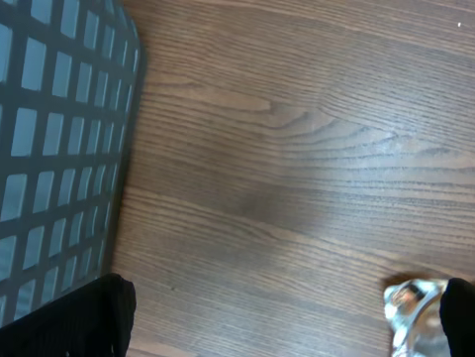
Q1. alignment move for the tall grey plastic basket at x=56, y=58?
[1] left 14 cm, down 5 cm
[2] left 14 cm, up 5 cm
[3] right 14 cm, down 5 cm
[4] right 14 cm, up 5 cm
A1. 2

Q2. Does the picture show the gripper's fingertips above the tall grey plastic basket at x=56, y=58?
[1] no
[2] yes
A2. 1

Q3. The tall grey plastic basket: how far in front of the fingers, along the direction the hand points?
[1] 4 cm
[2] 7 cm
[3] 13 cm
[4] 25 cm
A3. 3

